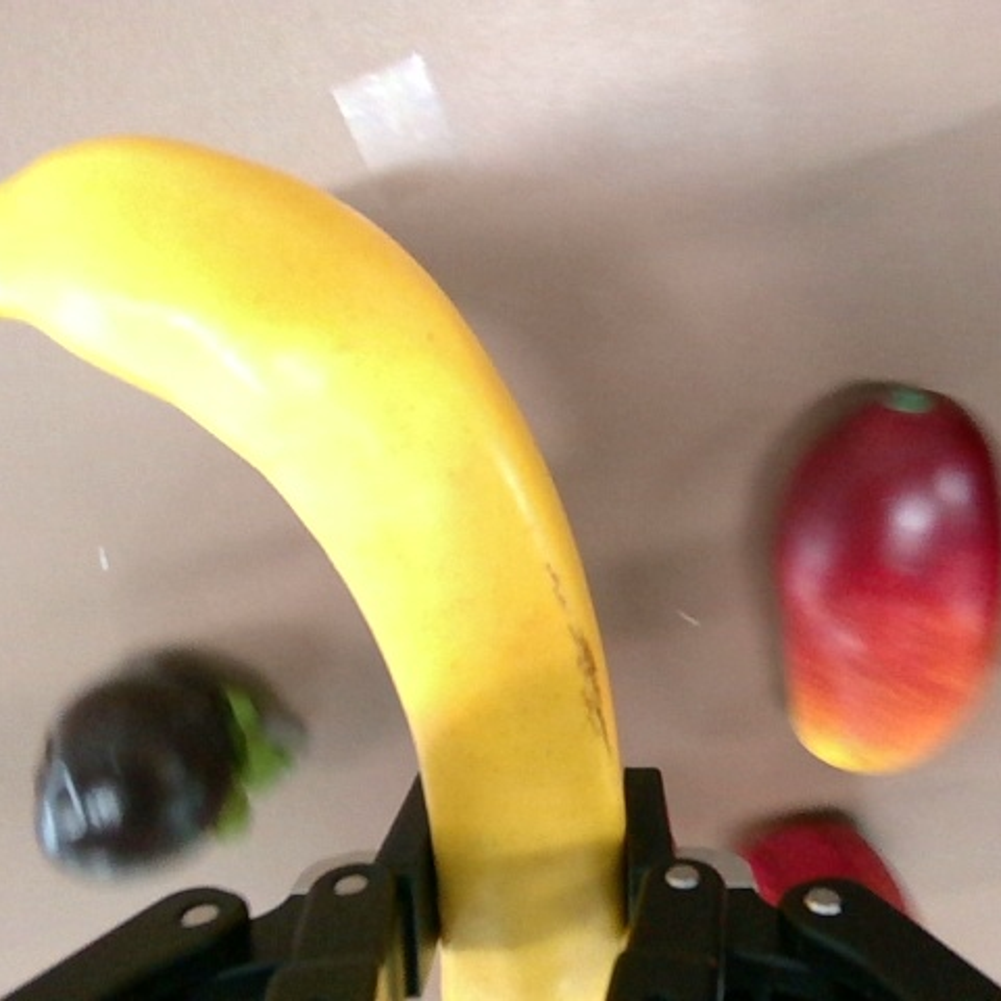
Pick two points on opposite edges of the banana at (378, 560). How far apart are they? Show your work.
Real size: about 12.9 cm
Edge pixels: (56, 151), (618, 865)
Apparent size = sqrt((618 - 56)^2 + (865 - 151)^2) = 909 px
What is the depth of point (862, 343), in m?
0.230
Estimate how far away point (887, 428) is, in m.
0.205
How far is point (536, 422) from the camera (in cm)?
23.8
